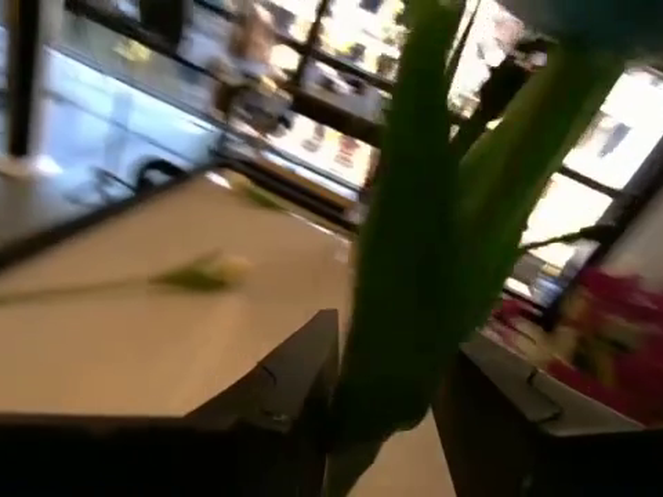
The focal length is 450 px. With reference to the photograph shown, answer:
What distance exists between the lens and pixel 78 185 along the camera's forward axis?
7.594 ft

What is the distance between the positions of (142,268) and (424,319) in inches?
21.60

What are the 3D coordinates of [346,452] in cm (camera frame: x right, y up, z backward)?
(0.3, -4.0, -8.7)

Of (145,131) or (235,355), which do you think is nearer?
(235,355)

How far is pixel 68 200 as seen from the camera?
2166mm

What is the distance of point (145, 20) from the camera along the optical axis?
2.310 meters

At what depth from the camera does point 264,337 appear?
54.7cm

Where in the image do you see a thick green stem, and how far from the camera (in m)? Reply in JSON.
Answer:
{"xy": [402, 235], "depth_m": 0.073}

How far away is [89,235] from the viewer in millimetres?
573

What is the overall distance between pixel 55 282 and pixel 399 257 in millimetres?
518

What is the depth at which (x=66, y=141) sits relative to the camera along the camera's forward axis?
2663mm

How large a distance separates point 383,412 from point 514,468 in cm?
3.0

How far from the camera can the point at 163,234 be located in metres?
0.643

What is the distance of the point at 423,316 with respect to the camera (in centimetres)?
7.6

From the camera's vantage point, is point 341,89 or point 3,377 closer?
point 3,377

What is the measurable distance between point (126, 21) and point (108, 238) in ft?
6.767

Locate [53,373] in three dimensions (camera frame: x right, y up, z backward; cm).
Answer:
(-25.1, -11.3, -39.7)

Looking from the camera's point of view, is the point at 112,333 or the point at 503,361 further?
the point at 112,333
